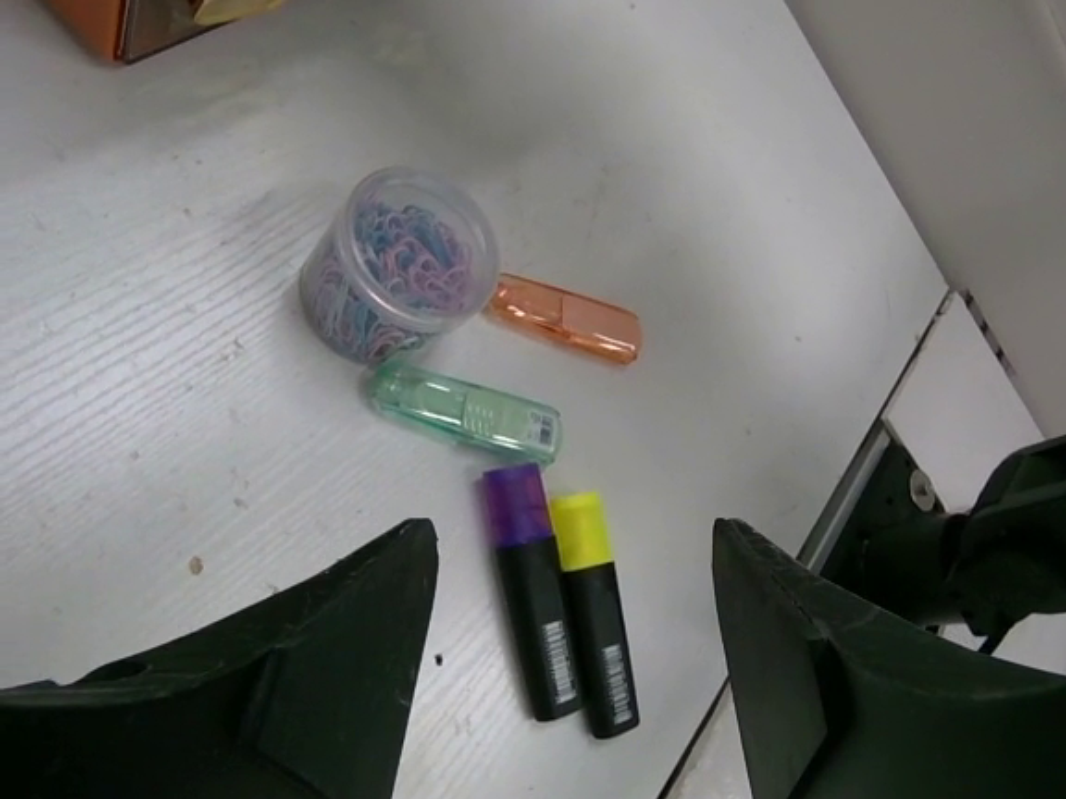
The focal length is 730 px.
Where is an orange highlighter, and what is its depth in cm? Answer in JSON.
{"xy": [598, 328], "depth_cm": 34.9}
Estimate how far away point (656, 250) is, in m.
0.404
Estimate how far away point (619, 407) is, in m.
0.362
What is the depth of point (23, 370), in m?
0.220
